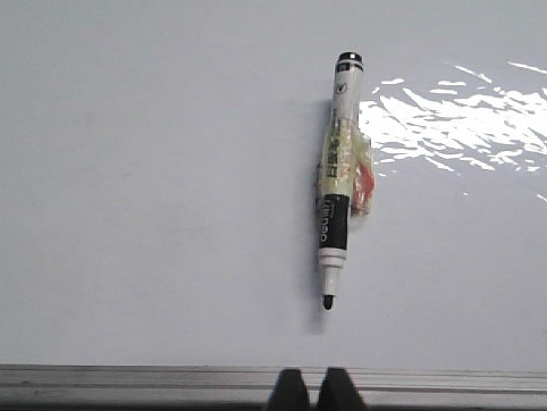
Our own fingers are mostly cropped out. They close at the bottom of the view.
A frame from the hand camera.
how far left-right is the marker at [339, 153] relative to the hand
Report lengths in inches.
About 0.6 in to the right, I think.
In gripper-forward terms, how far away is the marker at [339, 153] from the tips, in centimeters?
Approximately 18.5 cm.
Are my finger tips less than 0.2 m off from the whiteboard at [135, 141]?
Nope.
